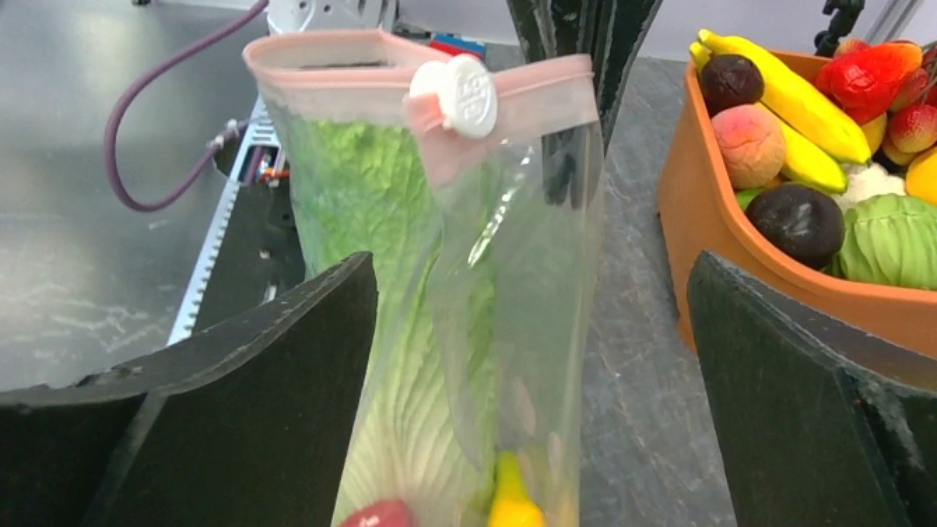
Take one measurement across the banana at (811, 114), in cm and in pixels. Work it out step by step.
Real span ≈ 15.7 cm
Endpoints: (716, 33), (866, 161)
Span in the image = √((866 − 716)² + (161 − 33)²) = 197 px
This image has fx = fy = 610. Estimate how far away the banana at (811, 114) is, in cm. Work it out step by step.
Depth = focal length × real span / span in the image = 610 × 15.7 / 197 = 48.6 cm
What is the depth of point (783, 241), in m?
0.391
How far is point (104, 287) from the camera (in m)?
0.469
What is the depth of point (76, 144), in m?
0.564
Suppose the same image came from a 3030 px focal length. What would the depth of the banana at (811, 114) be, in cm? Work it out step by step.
Depth = focal length × real span / span in the image = 3030 × 15.7 / 197 = 241.5 cm
